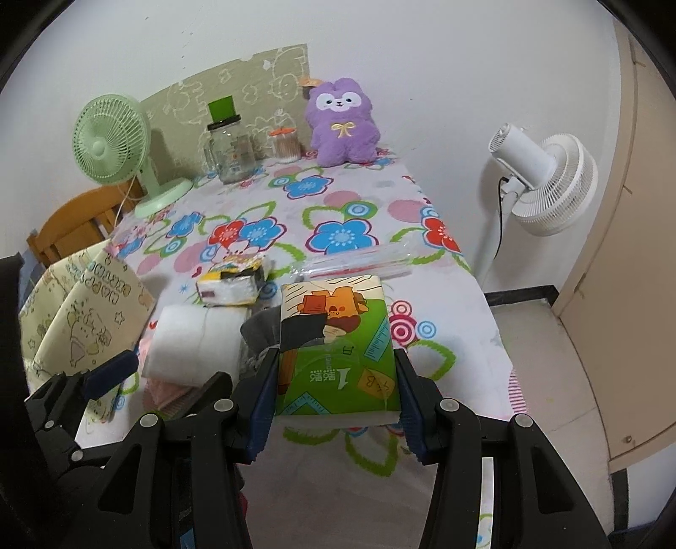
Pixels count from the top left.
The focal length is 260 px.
Say whether the spot at pixel x=420, y=175 is located less than 100 centimeters from the camera that shot this.
Yes.

I'd like the distance from the camera to the spot at pixel x=342, y=455. Answer in cm. Round it.
14

Work out how far the white fan at x=545, y=182 is from the camera's viewpoint. Answer in cm. Round it.
41

Does the green tissue pack at x=338, y=351 sit beyond the 16 centimeters mark from the camera?
No.

Does the spot at pixel x=270, y=300 fall at a range of less than 14 centimeters from the camera?
No.

Which of the spot at pixel x=492, y=382 or the spot at pixel x=303, y=189 is the shorter distance from the camera?
spot at pixel x=492, y=382

Give the depth of the spot at pixel x=421, y=487 relative to the camera. Answer in cm. Round it.
12

Checking: how far is the spot at pixel x=155, y=387 from my camera right now, in cm? Round it.
17

